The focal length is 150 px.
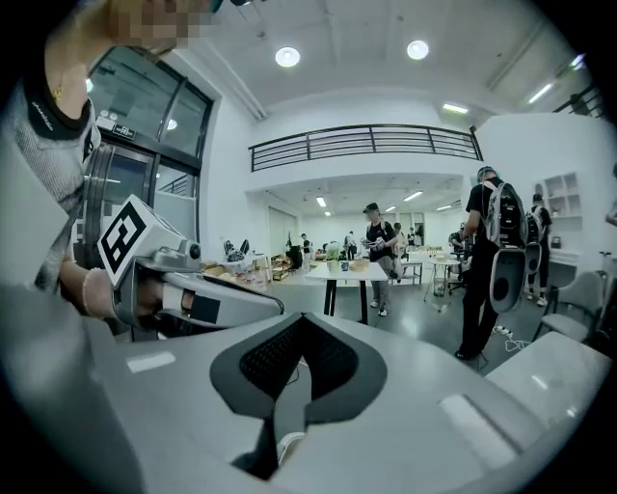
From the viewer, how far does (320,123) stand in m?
2.949

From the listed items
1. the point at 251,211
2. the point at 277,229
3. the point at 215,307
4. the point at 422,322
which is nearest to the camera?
the point at 215,307

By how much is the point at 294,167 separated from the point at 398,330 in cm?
347.3

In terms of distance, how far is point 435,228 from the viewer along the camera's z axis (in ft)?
16.242

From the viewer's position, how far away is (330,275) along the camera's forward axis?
4.061 ft

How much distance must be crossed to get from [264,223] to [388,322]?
3871 millimetres

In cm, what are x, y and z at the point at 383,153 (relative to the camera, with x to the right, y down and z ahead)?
(162.5, -185.0, 257.0)

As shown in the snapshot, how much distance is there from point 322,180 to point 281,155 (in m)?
1.235

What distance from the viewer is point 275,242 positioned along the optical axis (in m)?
5.023

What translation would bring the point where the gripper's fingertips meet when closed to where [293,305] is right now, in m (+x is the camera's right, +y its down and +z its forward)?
(-0.190, 0.977, 2.150)

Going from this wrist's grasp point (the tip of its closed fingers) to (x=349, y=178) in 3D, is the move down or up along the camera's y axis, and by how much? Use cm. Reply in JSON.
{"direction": "up", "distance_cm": 145.4}

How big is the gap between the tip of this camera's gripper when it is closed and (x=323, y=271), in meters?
1.300

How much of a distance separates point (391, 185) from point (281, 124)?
11.145 feet

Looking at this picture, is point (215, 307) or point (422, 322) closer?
point (215, 307)

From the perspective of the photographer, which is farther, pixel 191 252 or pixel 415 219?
pixel 415 219

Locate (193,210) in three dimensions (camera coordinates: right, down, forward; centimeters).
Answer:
(-210.8, -58.8, 230.9)

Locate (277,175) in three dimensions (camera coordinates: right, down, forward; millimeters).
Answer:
(-670, -1579, 3221)

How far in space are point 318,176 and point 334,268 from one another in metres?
2.356

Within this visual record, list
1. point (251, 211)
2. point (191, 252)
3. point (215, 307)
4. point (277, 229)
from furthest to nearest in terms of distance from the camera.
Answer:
point (277, 229) > point (251, 211) > point (191, 252) > point (215, 307)

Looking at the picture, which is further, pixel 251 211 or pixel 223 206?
pixel 251 211

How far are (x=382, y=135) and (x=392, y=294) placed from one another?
3.350m

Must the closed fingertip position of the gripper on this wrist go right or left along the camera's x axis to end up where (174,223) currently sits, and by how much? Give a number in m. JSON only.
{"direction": "left", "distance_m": 2.201}

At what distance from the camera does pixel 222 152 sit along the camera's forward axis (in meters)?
2.600

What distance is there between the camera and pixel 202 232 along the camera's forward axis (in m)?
2.394

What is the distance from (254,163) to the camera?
3.450m

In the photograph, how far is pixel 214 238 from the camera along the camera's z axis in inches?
99.81

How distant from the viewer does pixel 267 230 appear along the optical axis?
14.429ft
